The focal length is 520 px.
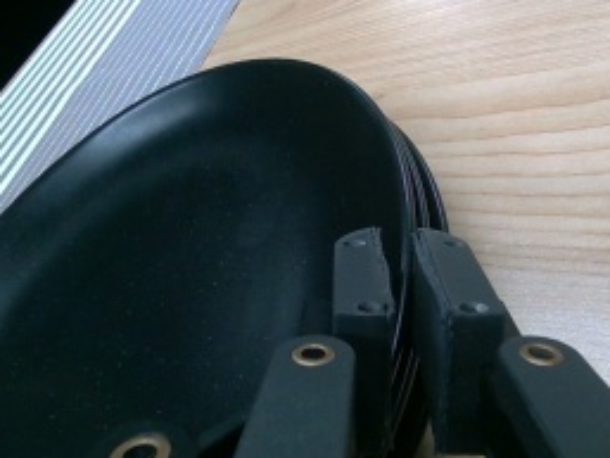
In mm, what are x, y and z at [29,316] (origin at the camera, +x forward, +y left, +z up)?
(221, 112, -36)

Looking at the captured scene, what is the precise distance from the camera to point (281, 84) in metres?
0.185

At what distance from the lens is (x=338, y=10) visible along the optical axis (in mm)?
289

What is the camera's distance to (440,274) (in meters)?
0.082

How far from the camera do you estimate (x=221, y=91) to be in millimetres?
208

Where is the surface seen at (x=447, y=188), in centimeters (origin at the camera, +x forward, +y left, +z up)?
(17.8, -5.0, 1.4)

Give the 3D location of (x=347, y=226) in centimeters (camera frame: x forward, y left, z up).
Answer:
(14.8, -1.3, 0.1)

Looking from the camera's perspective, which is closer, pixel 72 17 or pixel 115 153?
pixel 115 153

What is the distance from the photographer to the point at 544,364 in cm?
6.4

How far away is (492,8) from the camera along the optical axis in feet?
0.720

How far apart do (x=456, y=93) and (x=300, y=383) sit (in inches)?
6.62

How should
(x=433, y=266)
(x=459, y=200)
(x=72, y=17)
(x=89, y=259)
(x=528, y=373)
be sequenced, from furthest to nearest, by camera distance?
(x=72, y=17), (x=89, y=259), (x=459, y=200), (x=433, y=266), (x=528, y=373)

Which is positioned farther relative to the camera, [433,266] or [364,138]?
[364,138]

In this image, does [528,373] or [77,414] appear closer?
[528,373]

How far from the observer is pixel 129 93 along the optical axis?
1.227 ft

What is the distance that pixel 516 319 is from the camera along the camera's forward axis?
13.9 centimetres

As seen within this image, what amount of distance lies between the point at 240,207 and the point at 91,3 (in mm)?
480

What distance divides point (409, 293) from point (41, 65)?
0.541m

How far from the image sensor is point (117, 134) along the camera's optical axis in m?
0.233

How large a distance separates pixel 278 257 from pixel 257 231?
0.016 m

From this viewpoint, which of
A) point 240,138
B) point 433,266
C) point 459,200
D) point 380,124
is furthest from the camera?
point 240,138

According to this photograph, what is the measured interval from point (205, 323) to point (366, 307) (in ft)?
0.355

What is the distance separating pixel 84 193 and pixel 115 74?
20.6 cm
